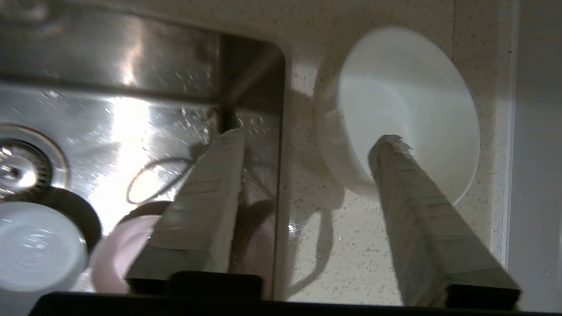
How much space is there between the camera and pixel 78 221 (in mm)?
353

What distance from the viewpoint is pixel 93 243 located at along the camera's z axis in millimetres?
361

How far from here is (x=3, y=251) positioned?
32.4cm
